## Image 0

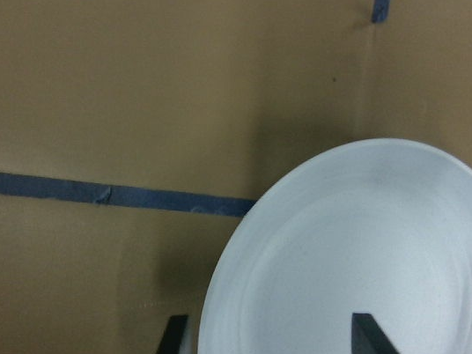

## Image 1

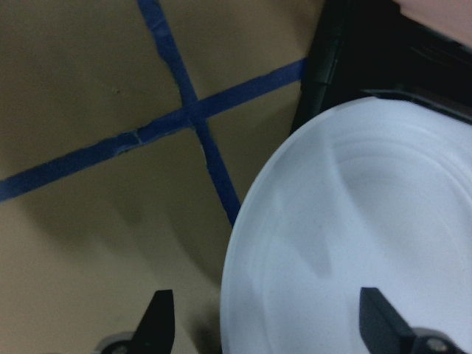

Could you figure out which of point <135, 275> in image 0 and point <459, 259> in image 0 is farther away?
Point <459, 259> in image 0, it's more distant.
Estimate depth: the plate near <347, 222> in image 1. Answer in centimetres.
19.5 centimetres, roughly.
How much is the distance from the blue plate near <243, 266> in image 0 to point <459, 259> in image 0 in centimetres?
~13.9 centimetres
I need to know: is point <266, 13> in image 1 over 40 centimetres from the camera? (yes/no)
no
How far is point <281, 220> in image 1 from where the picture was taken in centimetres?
Roughly 18.3 centimetres from the viewpoint.
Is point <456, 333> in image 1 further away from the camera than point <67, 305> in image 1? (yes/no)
yes
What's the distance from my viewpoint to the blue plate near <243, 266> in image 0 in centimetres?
The blue plate near <243, 266> in image 0 sits about 21.0 centimetres away.
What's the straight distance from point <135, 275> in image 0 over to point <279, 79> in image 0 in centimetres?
~13.1 centimetres
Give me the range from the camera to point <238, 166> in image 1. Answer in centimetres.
That's 18.9 centimetres.
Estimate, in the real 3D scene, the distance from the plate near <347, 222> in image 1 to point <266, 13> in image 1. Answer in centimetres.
Somewhere around 12.3 centimetres.
